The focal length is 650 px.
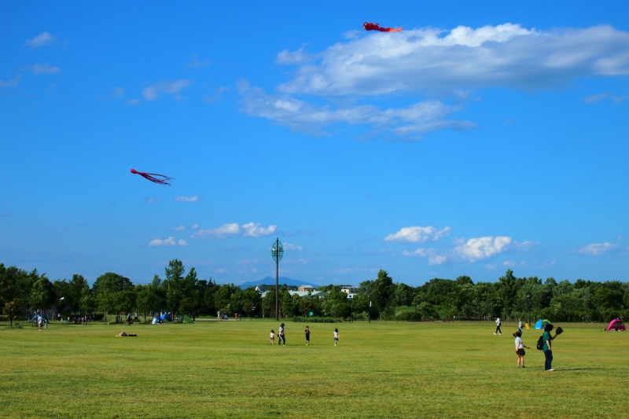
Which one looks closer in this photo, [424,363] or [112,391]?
[112,391]

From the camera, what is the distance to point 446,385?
22062 millimetres

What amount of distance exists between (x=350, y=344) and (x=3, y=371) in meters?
27.1

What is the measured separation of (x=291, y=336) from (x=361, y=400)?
46521 mm

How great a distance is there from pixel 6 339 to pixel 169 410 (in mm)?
43131

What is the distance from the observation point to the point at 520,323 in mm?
53156

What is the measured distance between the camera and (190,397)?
18.9m

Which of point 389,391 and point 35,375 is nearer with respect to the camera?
point 389,391

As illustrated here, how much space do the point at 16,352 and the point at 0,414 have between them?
78.7 ft

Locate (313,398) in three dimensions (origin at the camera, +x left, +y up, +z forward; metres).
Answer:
(0.03, -5.48, 19.00)

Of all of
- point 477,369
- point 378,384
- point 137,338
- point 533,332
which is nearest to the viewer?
point 378,384

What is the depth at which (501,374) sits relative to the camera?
2558cm

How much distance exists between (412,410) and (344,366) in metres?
12.6

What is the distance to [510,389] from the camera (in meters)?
20.9

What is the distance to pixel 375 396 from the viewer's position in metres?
19.4

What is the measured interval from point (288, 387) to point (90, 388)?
6.35 metres

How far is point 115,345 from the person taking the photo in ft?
151

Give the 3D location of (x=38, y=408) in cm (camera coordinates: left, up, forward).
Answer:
(714, -514, 1691)

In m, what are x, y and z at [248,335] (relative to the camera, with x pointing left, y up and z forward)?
(6.50, -12.45, 64.75)

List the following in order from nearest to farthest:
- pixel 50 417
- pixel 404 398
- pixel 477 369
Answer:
1. pixel 50 417
2. pixel 404 398
3. pixel 477 369

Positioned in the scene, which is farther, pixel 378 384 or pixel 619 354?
pixel 619 354

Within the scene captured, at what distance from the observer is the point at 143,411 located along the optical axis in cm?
1647

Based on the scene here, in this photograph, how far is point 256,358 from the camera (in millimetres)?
34312
